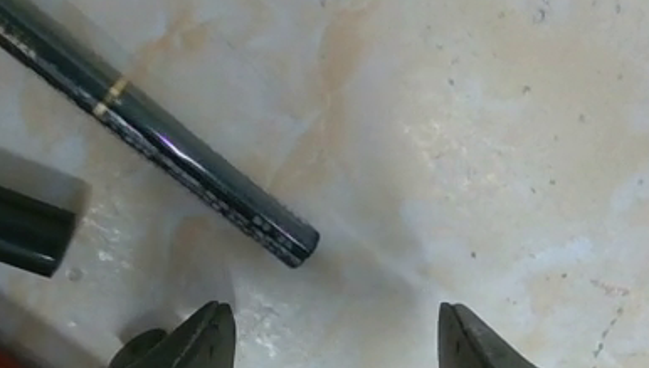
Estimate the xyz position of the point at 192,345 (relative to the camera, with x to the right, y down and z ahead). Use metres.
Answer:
(-0.020, 0.024, 0.109)

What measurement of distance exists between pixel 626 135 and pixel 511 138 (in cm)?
2.5

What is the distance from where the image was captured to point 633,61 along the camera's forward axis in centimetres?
14.6

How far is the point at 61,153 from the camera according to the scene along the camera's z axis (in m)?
0.142

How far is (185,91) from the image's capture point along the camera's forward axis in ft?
0.459

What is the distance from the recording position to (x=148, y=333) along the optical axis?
0.155 m

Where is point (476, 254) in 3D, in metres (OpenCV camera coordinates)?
(0.033, 0.016, 0.158)

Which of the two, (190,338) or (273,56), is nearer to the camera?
(190,338)

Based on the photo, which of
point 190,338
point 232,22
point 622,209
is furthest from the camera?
point 622,209

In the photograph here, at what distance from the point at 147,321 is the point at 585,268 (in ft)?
0.321

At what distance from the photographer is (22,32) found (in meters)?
0.128

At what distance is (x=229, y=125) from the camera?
14.3 centimetres

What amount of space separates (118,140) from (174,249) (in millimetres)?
25

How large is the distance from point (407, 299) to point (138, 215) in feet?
0.199

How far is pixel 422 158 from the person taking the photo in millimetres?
149

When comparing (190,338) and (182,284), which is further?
(182,284)

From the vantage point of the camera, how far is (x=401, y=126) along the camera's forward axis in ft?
0.480

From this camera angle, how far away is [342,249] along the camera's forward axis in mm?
155

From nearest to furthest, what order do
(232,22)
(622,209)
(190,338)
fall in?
(190,338), (232,22), (622,209)

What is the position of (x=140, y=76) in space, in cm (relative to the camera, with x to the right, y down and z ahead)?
(-3.5, -2.0, 13.8)

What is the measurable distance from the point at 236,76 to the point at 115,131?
0.025 m

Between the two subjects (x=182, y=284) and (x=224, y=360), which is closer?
(x=224, y=360)

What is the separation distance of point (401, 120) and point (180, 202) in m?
0.047
